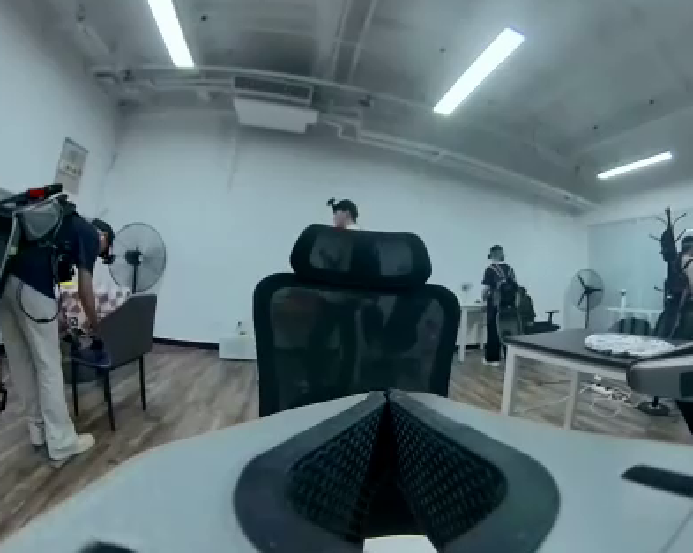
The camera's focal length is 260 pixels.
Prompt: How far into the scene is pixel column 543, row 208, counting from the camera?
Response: Somewhere near 3.94 meters.

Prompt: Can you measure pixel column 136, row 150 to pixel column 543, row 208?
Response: roughly 6.38 meters

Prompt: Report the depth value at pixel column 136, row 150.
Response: Its depth is about 2.84 meters.

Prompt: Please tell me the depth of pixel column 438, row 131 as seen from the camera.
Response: Looks like 3.43 meters.

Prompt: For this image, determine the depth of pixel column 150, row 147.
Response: 2.88 meters.

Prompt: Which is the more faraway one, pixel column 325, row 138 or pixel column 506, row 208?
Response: Pixel column 506, row 208 is further away.

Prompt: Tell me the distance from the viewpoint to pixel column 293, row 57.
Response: 2.47 meters.

